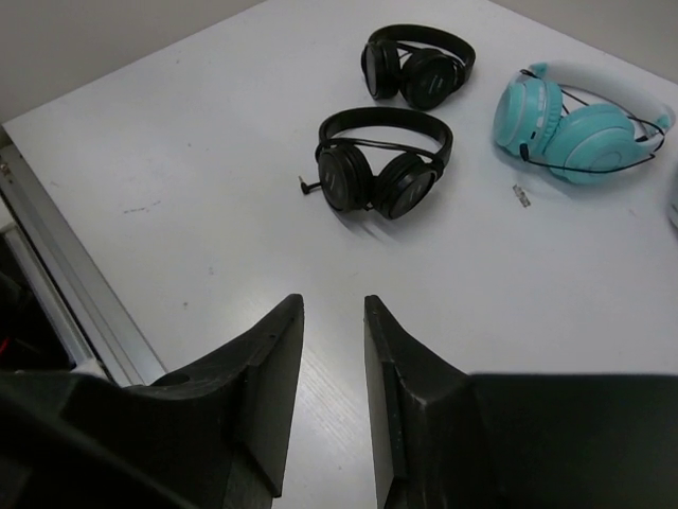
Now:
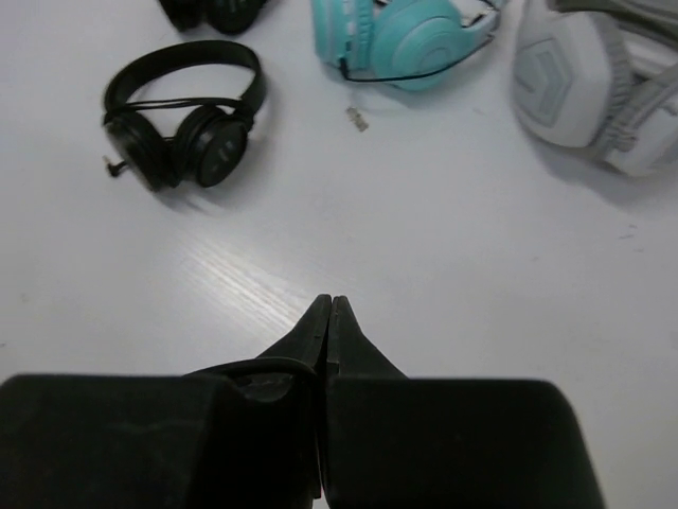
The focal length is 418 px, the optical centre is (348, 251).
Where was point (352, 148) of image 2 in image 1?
[515, 218]
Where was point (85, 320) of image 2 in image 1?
[260, 302]
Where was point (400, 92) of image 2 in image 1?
[563, 184]
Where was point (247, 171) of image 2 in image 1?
[420, 215]
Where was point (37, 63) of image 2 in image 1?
[259, 99]
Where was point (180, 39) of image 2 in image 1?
[378, 104]
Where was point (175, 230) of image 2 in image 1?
[351, 248]
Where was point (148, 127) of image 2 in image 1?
[363, 159]
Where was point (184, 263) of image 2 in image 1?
[356, 276]
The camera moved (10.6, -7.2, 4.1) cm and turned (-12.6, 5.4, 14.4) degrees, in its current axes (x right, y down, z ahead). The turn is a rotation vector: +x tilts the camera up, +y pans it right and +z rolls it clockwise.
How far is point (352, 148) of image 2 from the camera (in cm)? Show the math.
Same point in image 1: (515, 218)
Lens distortion: small
Without the rotation = (515, 218) rotated by (12.6, -5.4, -14.4) degrees = (453, 88)
Parallax in x = 453 - 352 = 101 px
Pixels from centre = 453 - 348 = 105 px
Depth = (focal length * move right - pixels from centre * move ahead) / parallax = (418 * 10.6 - 105 * 4.1) / 101 = (4430.8 - 430.5) / 101 = 4000.3 / 101 = 39.6 cm
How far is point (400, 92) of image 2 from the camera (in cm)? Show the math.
Same point in image 1: (563, 184)
Lens distortion: small
Without the rotation = (563, 184) rotated by (12.6, -5.4, -14.4) degrees = (494, 41)
Parallax in x = 494 - 400 = 94 px
Pixels from centre = 494 - 348 = 146 px
Depth = (focal length * move right - pixels from centre * move ahead) / parallax = (418 * 10.6 - 146 * 4.1) / 94 = (4430.8 - 598.6) / 94 = 3832.2 / 94 = 40.8 cm
